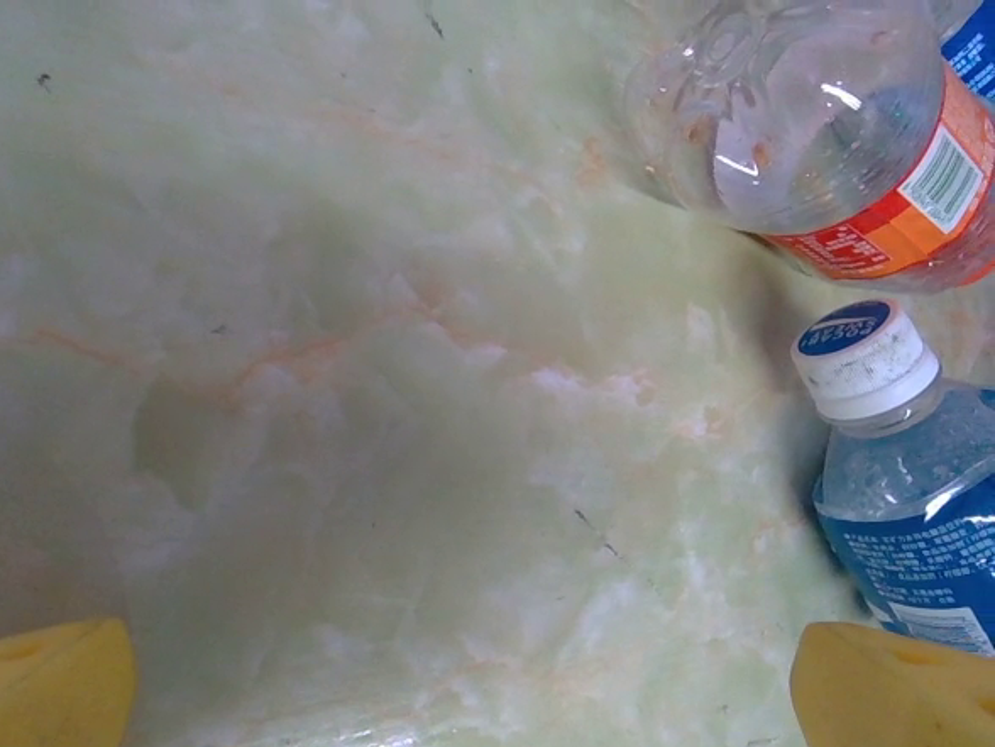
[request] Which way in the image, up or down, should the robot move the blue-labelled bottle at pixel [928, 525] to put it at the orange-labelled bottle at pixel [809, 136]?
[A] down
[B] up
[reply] B
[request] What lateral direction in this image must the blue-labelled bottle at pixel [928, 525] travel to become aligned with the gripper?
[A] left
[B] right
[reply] A
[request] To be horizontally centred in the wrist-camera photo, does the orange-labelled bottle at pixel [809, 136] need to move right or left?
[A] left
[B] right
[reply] A
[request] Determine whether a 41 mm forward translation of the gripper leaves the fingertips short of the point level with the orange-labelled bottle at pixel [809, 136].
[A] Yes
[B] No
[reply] A
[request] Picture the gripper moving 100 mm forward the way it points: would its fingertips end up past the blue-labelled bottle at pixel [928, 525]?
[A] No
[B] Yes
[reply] B
